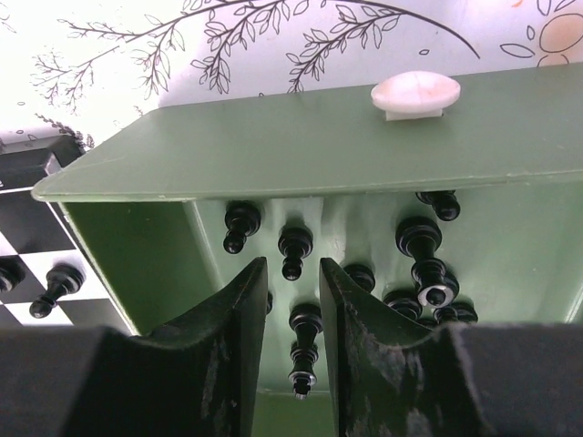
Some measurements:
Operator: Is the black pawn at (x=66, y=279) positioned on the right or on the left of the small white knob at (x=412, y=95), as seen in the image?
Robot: Left
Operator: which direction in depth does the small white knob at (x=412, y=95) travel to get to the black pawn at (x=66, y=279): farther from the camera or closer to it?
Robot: Farther
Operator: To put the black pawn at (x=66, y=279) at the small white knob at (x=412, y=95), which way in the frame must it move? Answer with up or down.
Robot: Up
